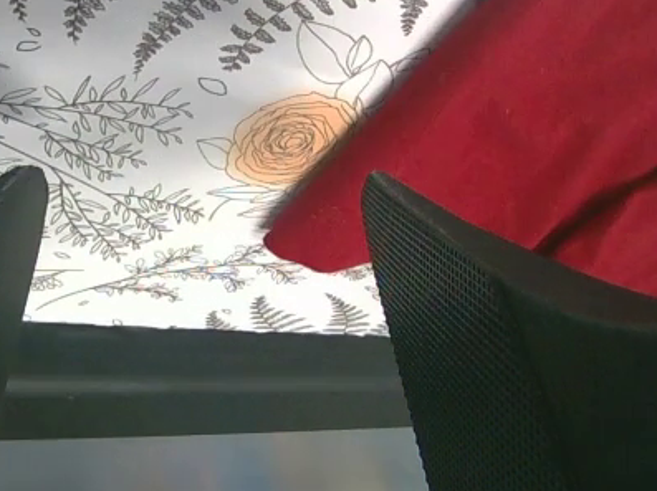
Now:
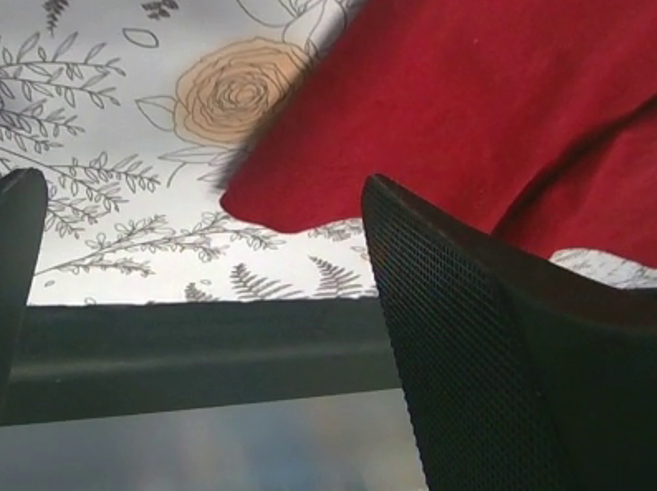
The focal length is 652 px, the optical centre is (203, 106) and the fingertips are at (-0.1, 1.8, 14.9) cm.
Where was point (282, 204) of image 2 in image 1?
[318, 244]
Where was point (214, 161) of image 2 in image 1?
[256, 199]
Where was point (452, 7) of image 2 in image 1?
[490, 79]
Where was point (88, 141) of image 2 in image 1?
[147, 173]
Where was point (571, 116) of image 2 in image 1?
[589, 177]
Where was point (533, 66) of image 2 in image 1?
[557, 134]
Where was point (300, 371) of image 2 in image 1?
[298, 404]
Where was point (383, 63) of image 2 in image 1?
[423, 123]
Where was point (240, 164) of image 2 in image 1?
[281, 204]
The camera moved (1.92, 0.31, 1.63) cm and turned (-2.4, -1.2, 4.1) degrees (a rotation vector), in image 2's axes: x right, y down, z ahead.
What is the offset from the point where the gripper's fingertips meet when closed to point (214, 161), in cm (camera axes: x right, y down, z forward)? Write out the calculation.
In image 1: (256, 199)
Lens distortion: small
Corrected for the turn = (256, 199) rotated by (2.4, 1.2, -4.1) degrees = (275, 167)
Shift in x = 275 - 214 = 61 px
Pixels from centre = 275 - 203 = 72 px
Depth = (focal length · move right - pixels from centre · move ahead) / shift = (652 · 1.92 - 72 · 1.63) / 61 = (1251.84 - 117.36) / 61 = 1134.48 / 61 = 18.6 cm
Right of the camera = (x - centre x) · depth / focal length = (214 - 203) · 18.6 / 652 = 0.3 cm
Down from the camera = (y - centre y) · depth / focal length = (161 - 106) · 18.6 / 652 = 1.6 cm
From the fingertips = (right, down, depth) - fingertips = (0.3, 1.6, 18.6) - (-0.1, 1.8, 14.9) = (0.4, -0.2, 3.7) cm
Between the fingers? no
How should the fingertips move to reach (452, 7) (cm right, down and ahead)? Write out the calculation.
In image 1: (490, 79)
Lens distortion: small
Corrected for the turn = (490, 79) rotated by (2.4, 1.2, -4.1) degrees = (504, 30)
Shift in x = 504 - 452 = 52 px
Pixels from centre = 504 - 203 = 301 px
Depth = (focal length · move right - pixels from centre · move ahead) / shift = (652 · 1.92 - 301 · 1.63) / 52 = (1251.84 - 490.63) / 52 = 761.21 / 52 = 14.6 cm
Right of the camera = (x - centre x) · depth / focal length = (452 - 203) · 14.6 / 652 = 5.6 cm
Down from the camera = (y - centre y) · depth / focal length = (7 - 106) · 14.6 / 652 = -2.2 cm
From the fingertips = (right, down, depth) - fingertips = (5.6, -2.2, 14.6) - (-0.1, 1.8, 14.9) = (5.7, -4.0, -0.3) cm
Between the fingers? no
